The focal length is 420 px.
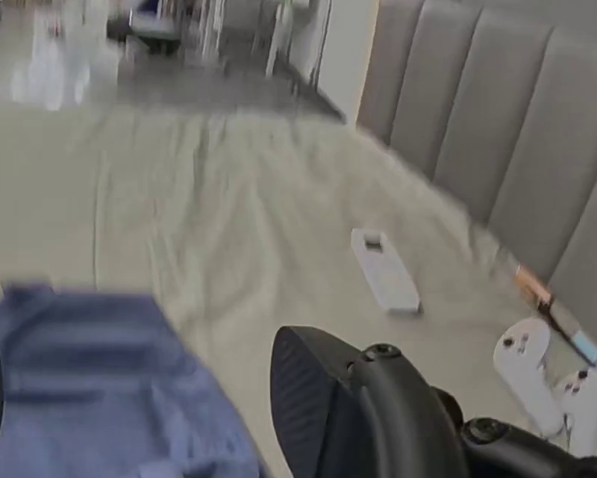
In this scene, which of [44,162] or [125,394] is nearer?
[125,394]

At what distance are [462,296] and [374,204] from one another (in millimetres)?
226

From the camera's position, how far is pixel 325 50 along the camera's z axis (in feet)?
10.689

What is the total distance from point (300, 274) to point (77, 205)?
0.289 m

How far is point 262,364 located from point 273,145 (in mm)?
537

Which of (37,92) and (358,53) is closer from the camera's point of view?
(37,92)

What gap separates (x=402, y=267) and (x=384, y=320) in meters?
0.095

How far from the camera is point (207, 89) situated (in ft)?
9.618

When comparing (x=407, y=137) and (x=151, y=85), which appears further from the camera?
(x=151, y=85)

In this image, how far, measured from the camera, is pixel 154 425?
28.8 centimetres

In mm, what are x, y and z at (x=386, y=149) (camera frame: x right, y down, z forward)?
(195, -181, 913)

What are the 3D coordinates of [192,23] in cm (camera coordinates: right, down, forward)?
(-110.2, -245.5, 431.9)

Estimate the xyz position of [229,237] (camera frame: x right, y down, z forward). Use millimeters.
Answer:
(-84, -2, 521)

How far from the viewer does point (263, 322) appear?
0.420 m

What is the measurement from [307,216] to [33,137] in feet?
1.538

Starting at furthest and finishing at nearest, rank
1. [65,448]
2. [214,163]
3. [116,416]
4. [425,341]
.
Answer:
[214,163], [425,341], [116,416], [65,448]

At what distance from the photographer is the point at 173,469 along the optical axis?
0.258 metres

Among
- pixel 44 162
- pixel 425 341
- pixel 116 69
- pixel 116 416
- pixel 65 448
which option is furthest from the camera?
pixel 116 69

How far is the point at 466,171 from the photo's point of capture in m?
0.739

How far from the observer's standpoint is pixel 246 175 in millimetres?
676

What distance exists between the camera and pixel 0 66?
2502 millimetres

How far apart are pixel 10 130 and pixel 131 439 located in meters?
0.597

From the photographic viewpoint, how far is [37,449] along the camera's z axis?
23.5cm
